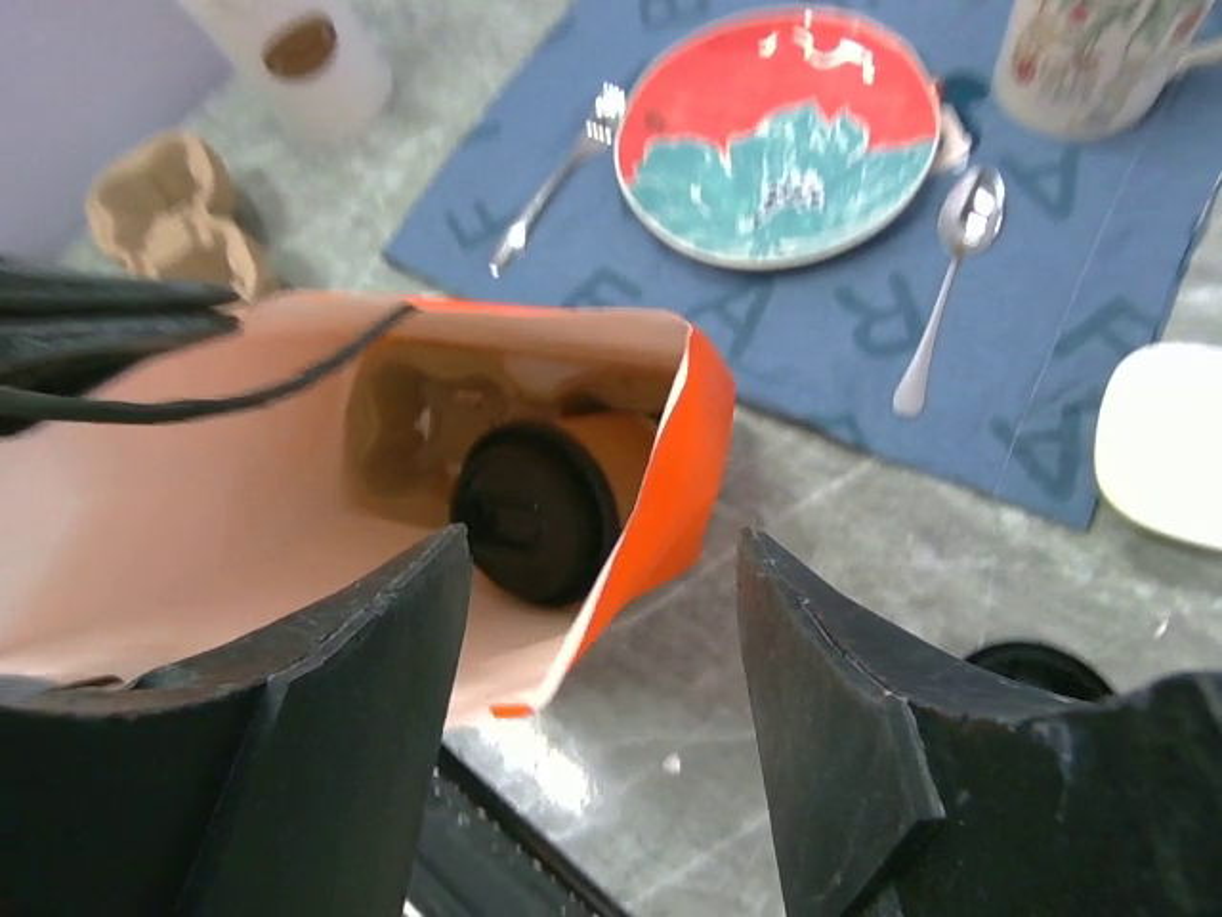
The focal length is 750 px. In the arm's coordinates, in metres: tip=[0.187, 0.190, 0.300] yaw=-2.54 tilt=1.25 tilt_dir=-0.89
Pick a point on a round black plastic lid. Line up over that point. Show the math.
Round black plastic lid: at (1033, 663)
Spot straight below the gripper: (740, 673)
Gap right in the image ≈ 0.147 m
Gap up in the image ≈ 0.001 m
Image right, in the arm's axes = (cos(yaw), sin(yaw)) = (cos(-2.54), sin(-2.54)) = (-0.824, -0.566)
Image up, in the arm's axes = (-sin(yaw), cos(yaw)) = (0.566, -0.824)
Move = gap right × image right + gap up × image up = 0.147 × (-0.824, -0.566) + 0.001 × (0.566, -0.824) = (-0.121, -0.084) m
Target = tip + move = (0.187, 0.190) + (-0.121, -0.084) = (0.066, 0.106) m
Distance to move = √((-0.121)² + (-0.084)²) = 0.147 m
Lined up already (within 0.02 m)? 0.147 ≥ 0.02, so no
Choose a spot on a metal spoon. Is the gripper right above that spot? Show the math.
Metal spoon: at (969, 220)
Spot straight below the gripper: (740, 673)
Gap right in the image ≈ 0.156 m
Gap up in the image ≈ 0.270 m
Image right, in the arm's axes = (cos(yaw), sin(yaw)) = (cos(-2.54), sin(-2.54)) = (-0.824, -0.566)
Image up, in the arm's axes = (-sin(yaw), cos(yaw)) = (0.566, -0.824)
Move = gap right × image right + gap up × image up = 0.156 × (-0.824, -0.566) + 0.270 × (0.566, -0.824) = (0.024, -0.311) m
Target = tip + move = (0.187, 0.190) + (0.024, -0.311) = (0.211, -0.121) m
Distance to move = √(0.024² + (-0.311)²) = 0.312 m
Lined up (within 0.02 m)? 0.312 ≥ 0.02, so no
